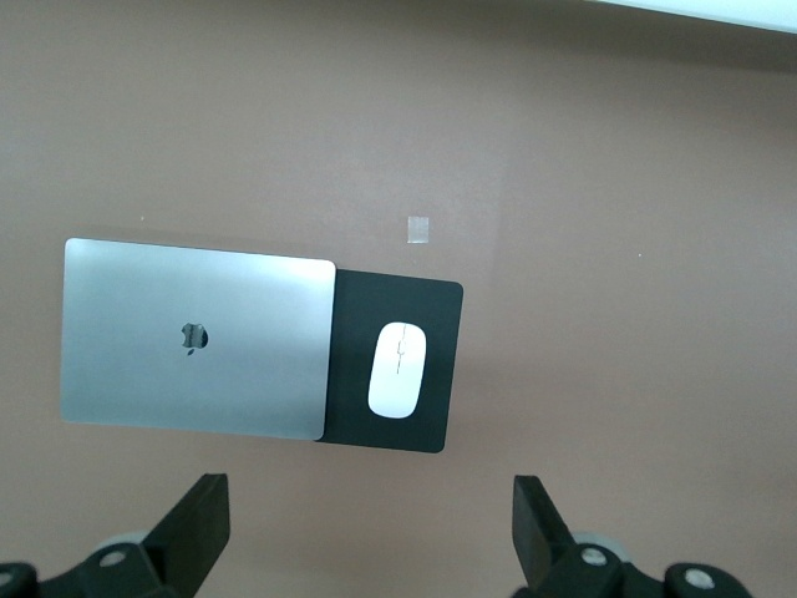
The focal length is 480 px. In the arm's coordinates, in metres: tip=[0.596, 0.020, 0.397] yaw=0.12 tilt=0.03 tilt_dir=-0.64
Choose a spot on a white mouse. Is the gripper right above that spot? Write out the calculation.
White mouse: pixel (400, 358)
Going straight down, the gripper lands at: (386, 320)
Gap right in the picture ≈ 0.015 m
Gap up in the picture ≈ -0.045 m
Picture right, in the arm's axes = (cos(yaw), sin(yaw)) = (cos(0.12), sin(0.12)) = (0.993, 0.120)
Picture up, in the arm's axes = (-sin(yaw), cos(yaw)) = (-0.120, 0.993)
Move = gap right × picture right + gap up × picture up = 0.015 × (0.993, 0.120) + (-0.045) × (-0.120, 0.993) = (0.020, -0.043) m
Goal = tip + move = (0.596, 0.020) + (0.020, -0.043) = (0.616, -0.023) m
Distance to move = √(0.020² + (-0.043)²) = 0.047 m
Lined up (within 0.02 m)? 0.047 ≥ 0.02, so no
